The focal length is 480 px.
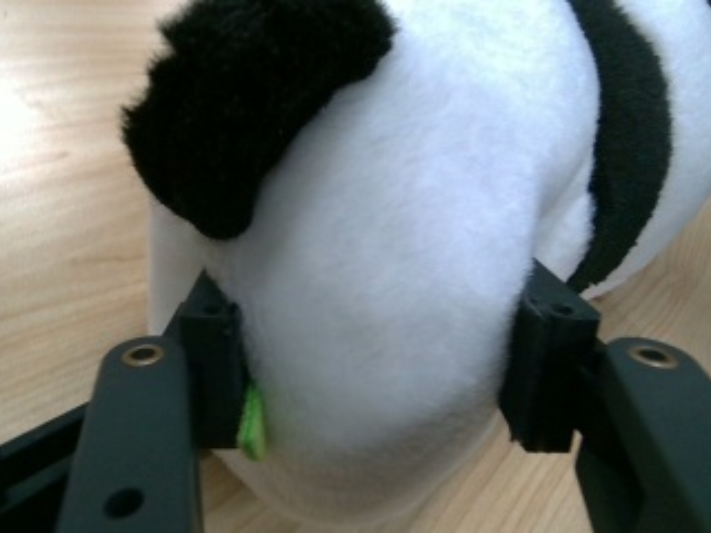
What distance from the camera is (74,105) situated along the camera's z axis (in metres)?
0.222

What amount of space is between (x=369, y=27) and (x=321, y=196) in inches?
1.00

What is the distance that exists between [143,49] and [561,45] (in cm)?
25.7

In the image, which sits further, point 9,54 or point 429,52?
point 9,54

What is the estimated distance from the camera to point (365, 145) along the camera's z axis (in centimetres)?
7.4

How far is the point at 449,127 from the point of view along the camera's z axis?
0.253 feet

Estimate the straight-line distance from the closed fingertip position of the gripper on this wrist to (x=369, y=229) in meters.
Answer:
0.039

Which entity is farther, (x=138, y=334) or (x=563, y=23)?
(x=138, y=334)

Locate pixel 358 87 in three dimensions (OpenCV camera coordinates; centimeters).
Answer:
(0.0, -2.8, 7.4)

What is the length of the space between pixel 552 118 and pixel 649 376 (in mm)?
55

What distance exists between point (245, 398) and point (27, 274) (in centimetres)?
12.2

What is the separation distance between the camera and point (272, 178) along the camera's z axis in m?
0.076

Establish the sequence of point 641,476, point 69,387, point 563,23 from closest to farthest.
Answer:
point 641,476, point 563,23, point 69,387

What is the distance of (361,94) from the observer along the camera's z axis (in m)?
0.074

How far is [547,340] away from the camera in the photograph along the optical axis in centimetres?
7.4

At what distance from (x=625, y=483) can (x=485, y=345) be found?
0.085 ft

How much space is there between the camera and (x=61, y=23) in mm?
264

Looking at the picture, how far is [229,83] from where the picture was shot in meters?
0.066

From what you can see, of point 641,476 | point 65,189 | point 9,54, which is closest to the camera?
point 641,476

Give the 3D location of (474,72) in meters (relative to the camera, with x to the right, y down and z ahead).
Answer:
(0.019, -0.032, 0.080)

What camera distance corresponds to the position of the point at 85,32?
0.878 feet

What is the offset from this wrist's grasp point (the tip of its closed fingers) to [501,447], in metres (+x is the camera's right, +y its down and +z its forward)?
(0.054, 0.066, 0.074)

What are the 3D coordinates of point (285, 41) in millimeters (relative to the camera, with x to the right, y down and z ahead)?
(-10, -31, 66)

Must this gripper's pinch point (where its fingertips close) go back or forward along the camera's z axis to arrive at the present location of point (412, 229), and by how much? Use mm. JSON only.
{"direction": "back", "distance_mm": 37}

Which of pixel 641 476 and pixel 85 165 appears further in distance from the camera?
pixel 85 165

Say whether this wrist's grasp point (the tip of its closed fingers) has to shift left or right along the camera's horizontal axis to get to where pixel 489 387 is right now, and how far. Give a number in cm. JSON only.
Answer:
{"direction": "right", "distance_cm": 2.2}

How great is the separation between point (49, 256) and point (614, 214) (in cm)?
17.8
